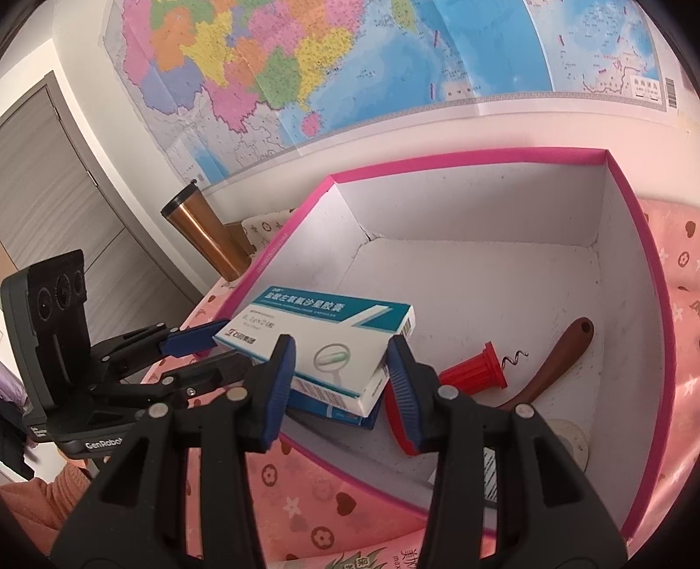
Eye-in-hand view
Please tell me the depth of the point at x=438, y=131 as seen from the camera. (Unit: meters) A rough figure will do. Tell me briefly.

From the viewpoint of this photo, the point at x=438, y=131 is 0.23 meters away.

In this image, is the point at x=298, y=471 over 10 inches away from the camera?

no

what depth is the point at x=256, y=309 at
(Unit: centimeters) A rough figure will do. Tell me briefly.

The point at x=256, y=309 lies at roughly 18 centimeters from the camera.

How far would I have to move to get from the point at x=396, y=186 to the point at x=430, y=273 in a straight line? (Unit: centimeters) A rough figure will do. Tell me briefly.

The distance separating the point at x=396, y=186 and the point at x=430, y=273 is roughly 10 centimeters.

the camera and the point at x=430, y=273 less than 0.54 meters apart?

yes

